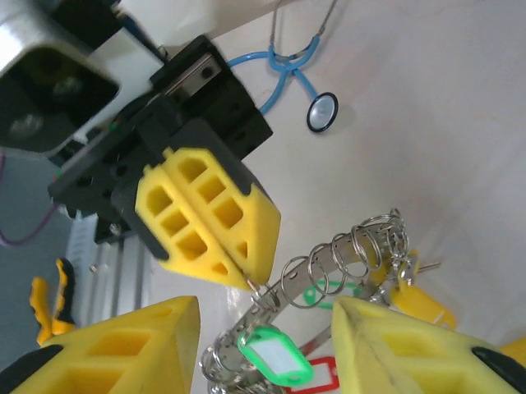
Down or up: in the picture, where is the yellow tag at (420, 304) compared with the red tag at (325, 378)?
up

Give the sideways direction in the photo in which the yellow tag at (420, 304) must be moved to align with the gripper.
left

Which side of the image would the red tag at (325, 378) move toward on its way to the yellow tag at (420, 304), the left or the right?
right

